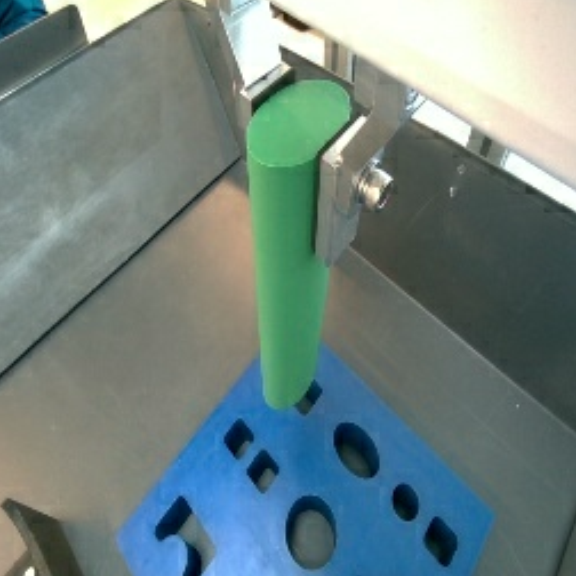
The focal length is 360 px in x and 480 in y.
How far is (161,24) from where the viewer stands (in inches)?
20.28

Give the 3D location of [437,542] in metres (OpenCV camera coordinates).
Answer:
(0.133, 0.170, 0.317)

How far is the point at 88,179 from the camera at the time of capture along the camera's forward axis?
0.471 meters

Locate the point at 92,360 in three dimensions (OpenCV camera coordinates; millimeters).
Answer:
(-242, 67, 435)

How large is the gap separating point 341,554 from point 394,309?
23.0 cm

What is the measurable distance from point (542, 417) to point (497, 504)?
0.094m

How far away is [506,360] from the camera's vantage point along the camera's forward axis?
1.297 feet

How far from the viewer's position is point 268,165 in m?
0.110

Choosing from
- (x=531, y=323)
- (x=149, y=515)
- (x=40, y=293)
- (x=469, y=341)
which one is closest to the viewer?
(x=149, y=515)

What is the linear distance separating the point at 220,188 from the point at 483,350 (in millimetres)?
401

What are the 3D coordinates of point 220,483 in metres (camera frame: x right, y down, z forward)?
(-0.060, 0.132, 0.318)

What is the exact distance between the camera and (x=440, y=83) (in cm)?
7.2

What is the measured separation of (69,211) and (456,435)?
0.510m

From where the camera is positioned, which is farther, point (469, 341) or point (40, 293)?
point (40, 293)

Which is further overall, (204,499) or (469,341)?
(469,341)

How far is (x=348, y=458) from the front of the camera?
36.3cm

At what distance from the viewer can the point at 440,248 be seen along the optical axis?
403 mm

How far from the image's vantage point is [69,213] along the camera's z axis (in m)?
0.462

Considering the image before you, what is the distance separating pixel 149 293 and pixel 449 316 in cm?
38.2

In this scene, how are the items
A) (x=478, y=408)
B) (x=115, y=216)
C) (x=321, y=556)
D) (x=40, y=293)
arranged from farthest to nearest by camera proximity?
(x=115, y=216), (x=40, y=293), (x=478, y=408), (x=321, y=556)

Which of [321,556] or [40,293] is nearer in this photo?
[321,556]

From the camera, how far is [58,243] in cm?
45.6

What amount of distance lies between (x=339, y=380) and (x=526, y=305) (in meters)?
0.197
